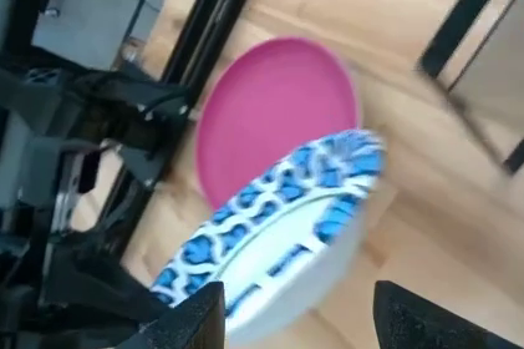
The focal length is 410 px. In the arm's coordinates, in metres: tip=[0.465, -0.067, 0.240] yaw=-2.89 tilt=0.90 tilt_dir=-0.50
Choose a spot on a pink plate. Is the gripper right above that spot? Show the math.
Pink plate: pixel (281, 104)
Going straight down, the gripper lands at: (508, 305)
Gap right in the image ≈ -0.181 m
Gap up in the image ≈ 0.208 m
Image right, in the arm's axes = (cos(yaw), sin(yaw)) = (cos(-2.89), sin(-2.89)) = (-0.969, -0.249)
Image up, in the arm's axes = (-sin(yaw), cos(yaw)) = (0.249, -0.969)
Move = gap right · image right + gap up · image up = -0.181 · (-0.969, -0.249) + 0.208 · (0.249, -0.969) = (0.227, -0.156) m
Goal = tip + move = (0.465, -0.067) + (0.227, -0.156) = (0.692, -0.223) m
Length of the move = √(0.227² + (-0.156)²) = 0.275 m
Lined up (within 0.02 m)? 0.275 ≥ 0.02, so no
